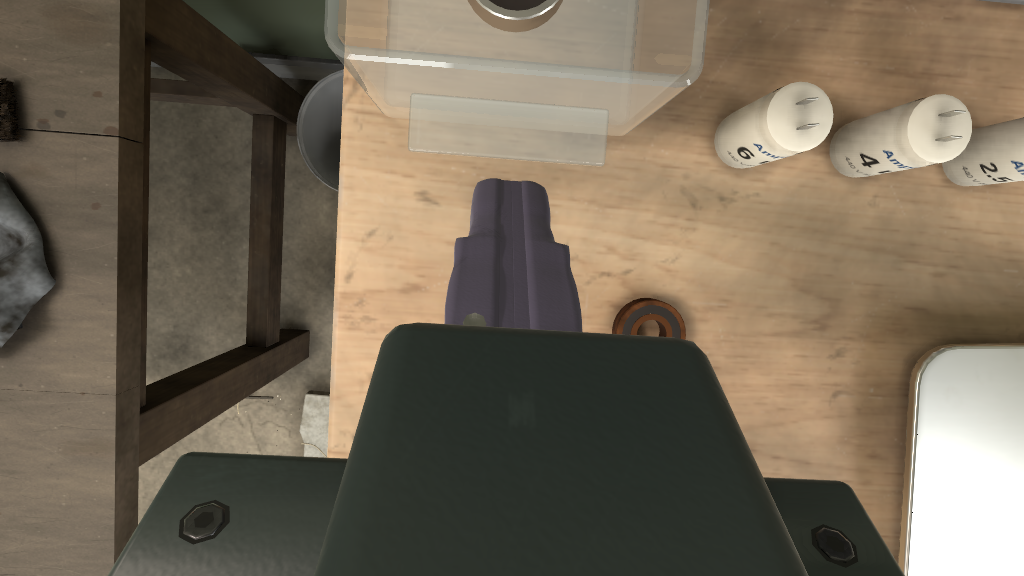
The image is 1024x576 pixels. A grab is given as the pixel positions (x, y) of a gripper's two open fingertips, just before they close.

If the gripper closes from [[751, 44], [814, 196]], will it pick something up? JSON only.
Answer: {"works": true}

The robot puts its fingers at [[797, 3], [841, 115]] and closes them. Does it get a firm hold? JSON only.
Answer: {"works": false, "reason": "misses"}

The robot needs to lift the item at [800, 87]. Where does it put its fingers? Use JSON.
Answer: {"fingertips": [[752, 74], [789, 180]]}

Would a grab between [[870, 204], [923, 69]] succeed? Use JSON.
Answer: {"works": true}

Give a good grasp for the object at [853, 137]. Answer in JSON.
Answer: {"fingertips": [[889, 83], [908, 192]]}

